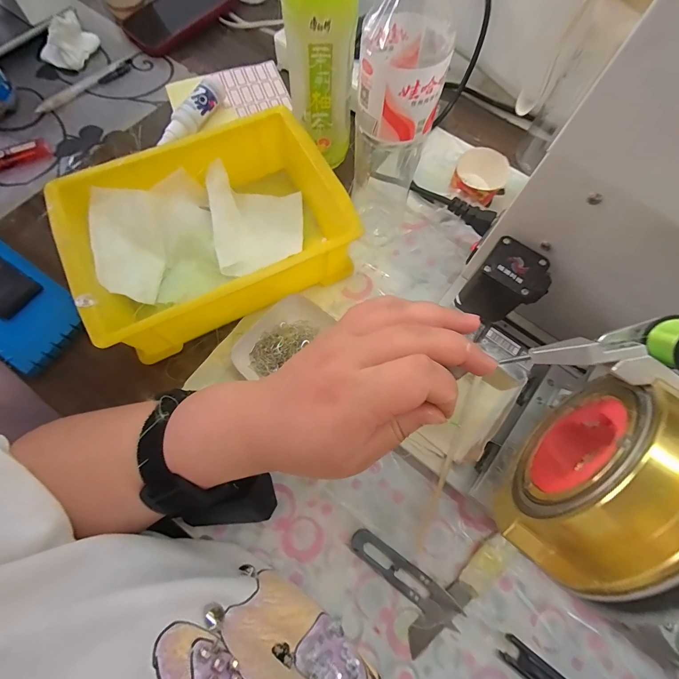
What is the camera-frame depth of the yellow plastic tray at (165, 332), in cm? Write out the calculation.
Opposite edges: (69, 286), (345, 189)
Physical size across the line of sight ≈ 28.9 cm
Apparent size = √((345 - 69)² + (286 - 189)²) = 293 px
Focal length ≈ 340 px
Distance from the camera = focal length · physical size / apparent size = 340 · 28.9 / 293 = 33.5 cm
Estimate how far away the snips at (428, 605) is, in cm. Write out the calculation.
Opposite edges: (355, 531), (451, 627)
Physical size across the line of sight ≈ 11.0 cm
Apparent size = √((451 - 355)² + (627 - 531)²) = 136 px
Distance from the camera = focal length · physical size / apparent size = 340 · 11.0 / 136 = 27.5 cm
